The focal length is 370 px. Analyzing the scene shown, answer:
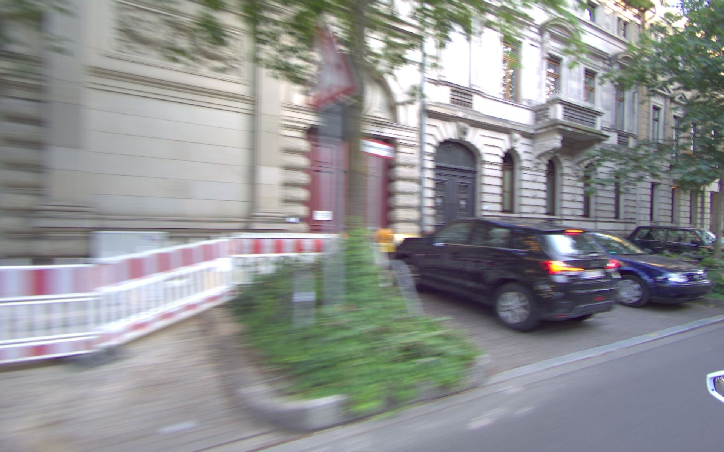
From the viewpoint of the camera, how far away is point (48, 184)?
687cm

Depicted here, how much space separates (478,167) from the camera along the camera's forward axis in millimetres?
12967

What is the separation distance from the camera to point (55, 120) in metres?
6.91

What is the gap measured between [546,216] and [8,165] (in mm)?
16143

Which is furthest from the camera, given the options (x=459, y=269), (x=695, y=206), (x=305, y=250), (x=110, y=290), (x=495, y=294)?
(x=695, y=206)

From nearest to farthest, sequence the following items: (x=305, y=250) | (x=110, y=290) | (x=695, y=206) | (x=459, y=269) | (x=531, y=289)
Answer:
1. (x=110, y=290)
2. (x=531, y=289)
3. (x=305, y=250)
4. (x=459, y=269)
5. (x=695, y=206)

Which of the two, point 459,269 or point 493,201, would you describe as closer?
point 459,269

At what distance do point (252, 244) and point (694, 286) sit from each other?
8.45 metres

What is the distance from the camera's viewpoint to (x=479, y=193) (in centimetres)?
1305

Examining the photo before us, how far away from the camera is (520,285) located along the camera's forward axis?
5.40 m

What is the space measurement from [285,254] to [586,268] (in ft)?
16.1

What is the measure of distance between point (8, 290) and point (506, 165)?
14261 mm

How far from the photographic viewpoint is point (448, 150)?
14.4 m

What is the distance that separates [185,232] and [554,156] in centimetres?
1395

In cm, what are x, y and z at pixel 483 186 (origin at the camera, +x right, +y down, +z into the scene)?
(418, -145, 1313)

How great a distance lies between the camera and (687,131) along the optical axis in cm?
804

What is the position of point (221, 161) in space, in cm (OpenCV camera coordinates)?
(-331, -151, 858)

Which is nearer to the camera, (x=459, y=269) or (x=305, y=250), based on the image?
(x=305, y=250)

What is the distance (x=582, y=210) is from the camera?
55.3 ft

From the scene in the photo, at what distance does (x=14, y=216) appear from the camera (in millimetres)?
6755

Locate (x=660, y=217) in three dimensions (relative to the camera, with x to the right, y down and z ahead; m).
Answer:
(15.94, -0.56, 20.00)

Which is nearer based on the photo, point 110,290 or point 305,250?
point 110,290

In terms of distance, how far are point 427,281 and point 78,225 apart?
6684 mm
